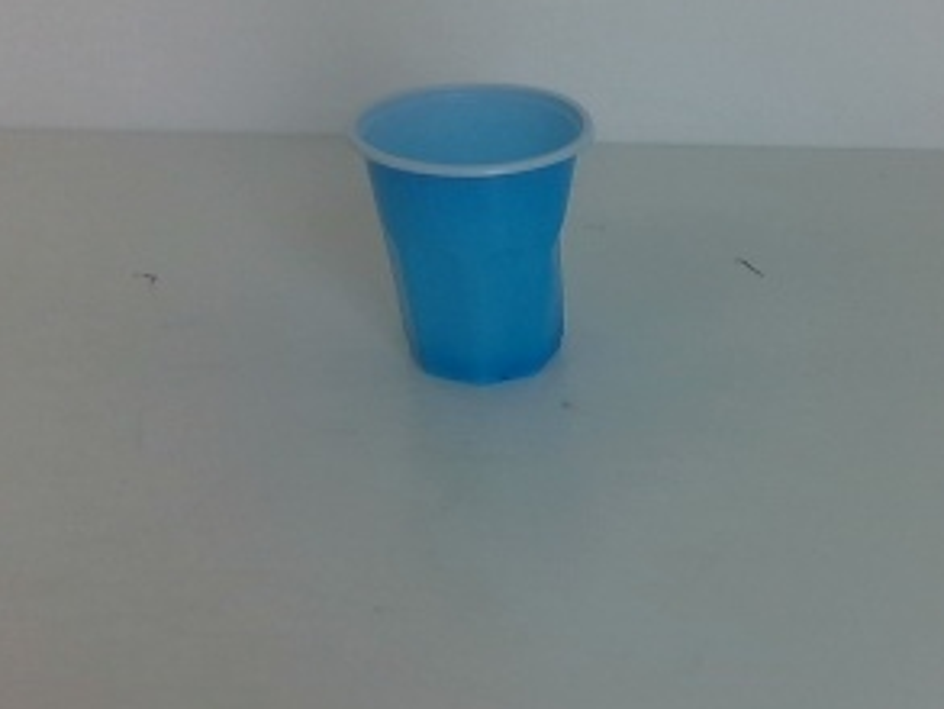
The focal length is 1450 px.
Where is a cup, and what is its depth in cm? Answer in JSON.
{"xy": [494, 243], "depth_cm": 42.5}
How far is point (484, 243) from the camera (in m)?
0.42
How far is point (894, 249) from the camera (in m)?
0.55
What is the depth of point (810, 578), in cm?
37.7
